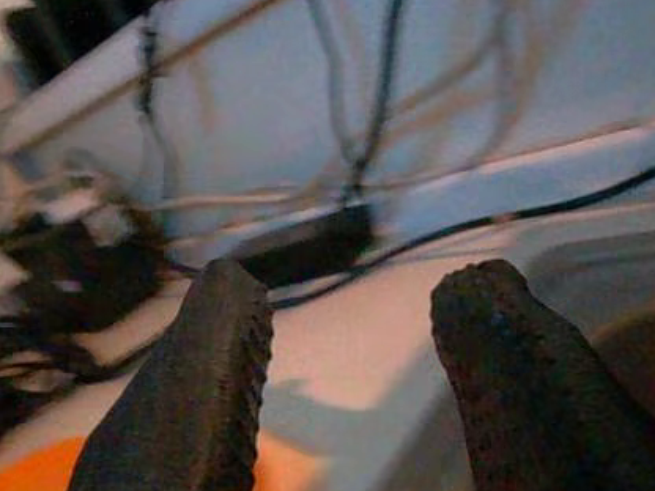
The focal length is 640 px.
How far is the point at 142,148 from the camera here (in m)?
0.62

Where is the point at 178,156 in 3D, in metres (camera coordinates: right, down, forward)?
(-0.144, -0.086, 0.596)

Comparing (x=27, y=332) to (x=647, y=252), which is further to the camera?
(x=27, y=332)

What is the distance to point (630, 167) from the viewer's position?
367mm

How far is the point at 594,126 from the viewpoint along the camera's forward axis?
379 millimetres

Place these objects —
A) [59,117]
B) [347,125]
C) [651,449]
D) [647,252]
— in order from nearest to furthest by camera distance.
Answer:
[651,449], [647,252], [347,125], [59,117]

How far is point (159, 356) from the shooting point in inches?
2.90

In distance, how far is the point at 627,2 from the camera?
331 mm

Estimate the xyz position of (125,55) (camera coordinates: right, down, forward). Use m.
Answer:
(-0.181, -0.169, 0.548)

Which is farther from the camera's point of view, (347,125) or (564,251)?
(347,125)

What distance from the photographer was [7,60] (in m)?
0.80

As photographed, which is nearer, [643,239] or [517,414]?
[517,414]

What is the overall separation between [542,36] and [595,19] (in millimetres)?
30

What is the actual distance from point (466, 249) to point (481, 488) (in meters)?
0.34

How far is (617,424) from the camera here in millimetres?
66

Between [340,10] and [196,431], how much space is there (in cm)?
39.3

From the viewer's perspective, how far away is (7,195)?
76.4 centimetres

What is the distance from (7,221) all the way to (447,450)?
0.62 metres

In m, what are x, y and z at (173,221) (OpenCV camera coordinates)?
(-0.161, -0.025, 0.644)

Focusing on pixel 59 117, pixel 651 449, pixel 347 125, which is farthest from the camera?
pixel 59 117

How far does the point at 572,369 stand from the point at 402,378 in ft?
0.79

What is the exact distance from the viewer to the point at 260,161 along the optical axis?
20.94 inches

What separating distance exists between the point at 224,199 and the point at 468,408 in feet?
1.68
